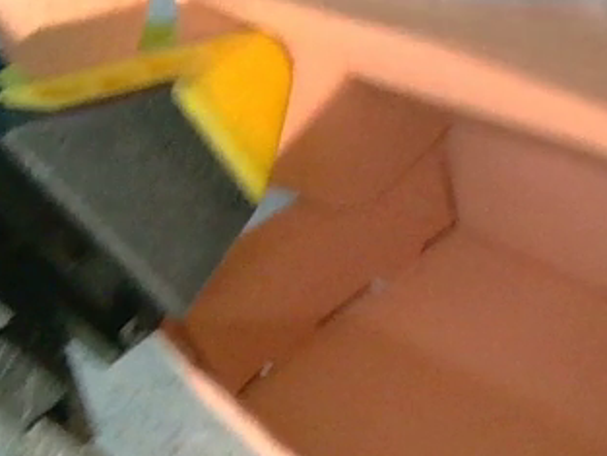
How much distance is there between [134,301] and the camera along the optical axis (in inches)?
7.69

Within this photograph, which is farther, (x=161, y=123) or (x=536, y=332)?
(x=536, y=332)

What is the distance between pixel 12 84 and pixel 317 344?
0.119m

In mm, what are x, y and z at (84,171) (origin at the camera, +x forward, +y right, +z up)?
(167, -44, 11)

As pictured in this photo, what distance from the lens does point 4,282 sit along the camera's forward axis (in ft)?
0.527

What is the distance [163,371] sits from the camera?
0.300m

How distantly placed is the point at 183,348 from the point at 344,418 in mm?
51

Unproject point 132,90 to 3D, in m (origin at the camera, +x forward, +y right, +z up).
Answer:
(0.168, -0.035, 0.028)

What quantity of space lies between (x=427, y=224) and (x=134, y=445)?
0.138 metres

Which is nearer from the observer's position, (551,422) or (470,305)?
(551,422)

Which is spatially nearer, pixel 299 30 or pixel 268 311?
pixel 299 30

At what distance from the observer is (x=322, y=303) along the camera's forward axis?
0.252 meters

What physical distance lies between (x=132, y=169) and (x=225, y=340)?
83mm

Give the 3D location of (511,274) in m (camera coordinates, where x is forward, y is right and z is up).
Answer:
(0.238, 0.067, -0.015)

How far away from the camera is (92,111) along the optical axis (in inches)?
6.41

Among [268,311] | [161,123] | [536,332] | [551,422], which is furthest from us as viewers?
[268,311]

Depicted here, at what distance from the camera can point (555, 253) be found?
0.747 ft

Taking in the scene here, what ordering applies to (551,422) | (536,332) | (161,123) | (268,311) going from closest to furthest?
1. (161,123)
2. (551,422)
3. (536,332)
4. (268,311)

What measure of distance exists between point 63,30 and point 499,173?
126 mm

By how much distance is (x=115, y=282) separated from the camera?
0.622 feet

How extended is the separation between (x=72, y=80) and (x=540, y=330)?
14.2cm

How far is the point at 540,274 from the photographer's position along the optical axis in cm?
23.3

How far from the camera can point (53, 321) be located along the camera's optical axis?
17.5 centimetres
